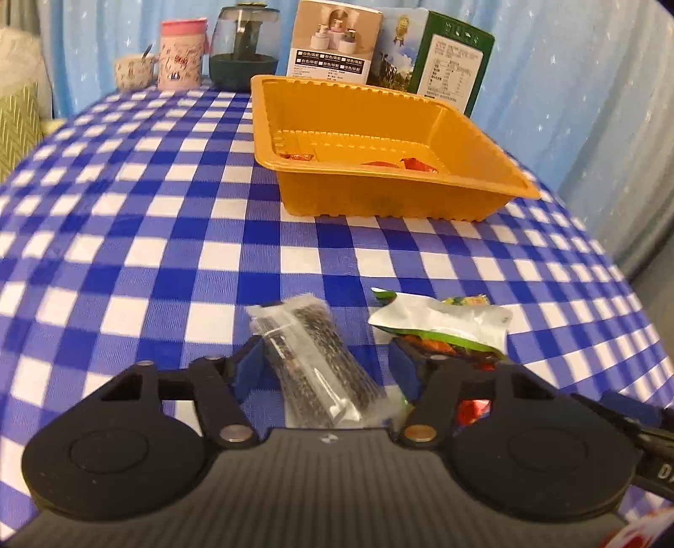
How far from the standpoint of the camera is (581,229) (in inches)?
14.73

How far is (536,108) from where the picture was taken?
2.119 feet

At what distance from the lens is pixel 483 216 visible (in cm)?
30.0

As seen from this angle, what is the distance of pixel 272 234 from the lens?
23.4 cm

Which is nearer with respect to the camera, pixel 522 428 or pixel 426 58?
pixel 522 428

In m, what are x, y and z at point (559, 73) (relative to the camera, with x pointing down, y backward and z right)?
(-0.522, -0.552, 0.625)

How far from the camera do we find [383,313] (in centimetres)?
17.4

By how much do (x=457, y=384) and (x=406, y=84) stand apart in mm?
448

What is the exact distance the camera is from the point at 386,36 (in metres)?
0.43

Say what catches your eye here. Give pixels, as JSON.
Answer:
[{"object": "clear seaweed packet", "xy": [320, 358]}]

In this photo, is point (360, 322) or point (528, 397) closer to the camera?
point (528, 397)

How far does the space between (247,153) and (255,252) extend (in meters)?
0.15

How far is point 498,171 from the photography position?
300 mm

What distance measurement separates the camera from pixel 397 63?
0.41m

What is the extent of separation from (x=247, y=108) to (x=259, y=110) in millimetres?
207

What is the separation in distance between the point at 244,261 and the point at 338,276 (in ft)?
0.21

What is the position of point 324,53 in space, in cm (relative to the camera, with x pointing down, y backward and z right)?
(-33.9, -41.7, -0.7)

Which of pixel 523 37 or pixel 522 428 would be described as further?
pixel 523 37
